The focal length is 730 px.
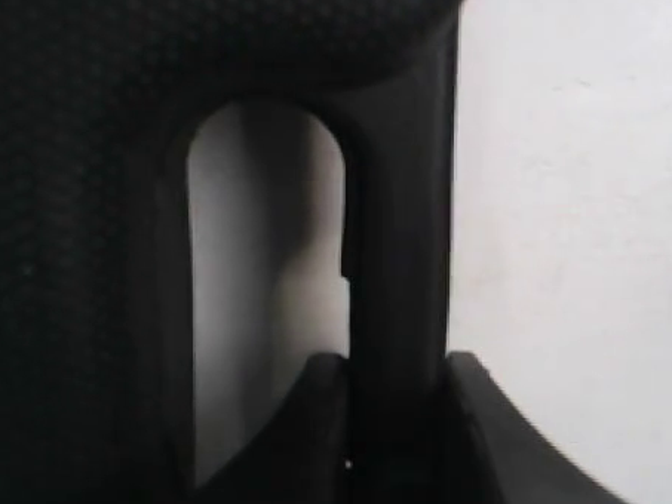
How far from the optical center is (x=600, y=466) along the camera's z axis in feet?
0.49

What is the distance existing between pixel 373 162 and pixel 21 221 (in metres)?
0.04

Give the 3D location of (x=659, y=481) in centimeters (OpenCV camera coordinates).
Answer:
(6.8, 4.8, 15.1)

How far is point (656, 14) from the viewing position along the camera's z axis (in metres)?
0.13

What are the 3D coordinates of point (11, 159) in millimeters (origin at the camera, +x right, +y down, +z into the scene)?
(-30, -9, 70)

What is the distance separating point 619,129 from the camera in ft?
0.44

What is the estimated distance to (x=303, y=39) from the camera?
72 millimetres

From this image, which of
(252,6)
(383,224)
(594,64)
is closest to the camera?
(252,6)

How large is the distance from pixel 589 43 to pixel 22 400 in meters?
0.11

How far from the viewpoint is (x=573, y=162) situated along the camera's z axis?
13.5 cm

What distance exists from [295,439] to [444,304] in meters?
0.03

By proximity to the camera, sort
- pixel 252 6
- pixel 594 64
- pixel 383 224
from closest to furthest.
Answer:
pixel 252 6, pixel 383 224, pixel 594 64

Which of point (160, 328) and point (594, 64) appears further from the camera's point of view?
point (594, 64)

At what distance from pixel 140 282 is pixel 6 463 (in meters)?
0.02

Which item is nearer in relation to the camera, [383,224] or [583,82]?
[383,224]

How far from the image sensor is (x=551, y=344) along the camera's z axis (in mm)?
142

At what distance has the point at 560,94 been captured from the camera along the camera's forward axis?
0.13m

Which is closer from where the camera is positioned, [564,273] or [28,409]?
[28,409]

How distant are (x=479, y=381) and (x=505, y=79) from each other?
58 mm

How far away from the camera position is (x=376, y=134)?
9.4 centimetres

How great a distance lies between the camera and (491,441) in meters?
0.09

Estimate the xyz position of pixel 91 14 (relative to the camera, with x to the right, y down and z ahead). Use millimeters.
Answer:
(-22, -21, 68)

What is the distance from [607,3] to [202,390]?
102 millimetres
